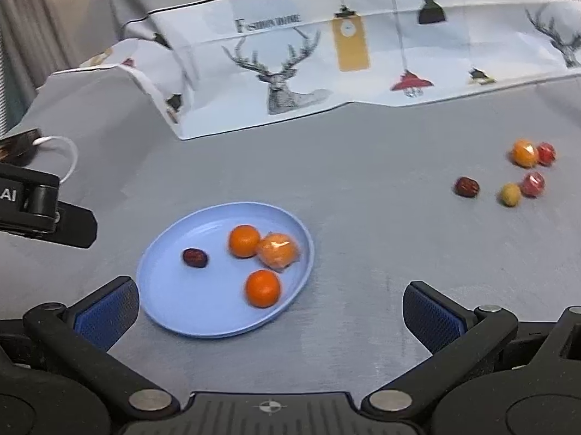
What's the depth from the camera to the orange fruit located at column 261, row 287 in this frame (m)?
~0.387 m
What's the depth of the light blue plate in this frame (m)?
~0.414 m
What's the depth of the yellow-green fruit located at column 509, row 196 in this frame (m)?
~0.418 m
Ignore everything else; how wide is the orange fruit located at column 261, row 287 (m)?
~0.035 m
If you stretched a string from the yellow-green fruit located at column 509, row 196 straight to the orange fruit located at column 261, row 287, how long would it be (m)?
~0.301 m
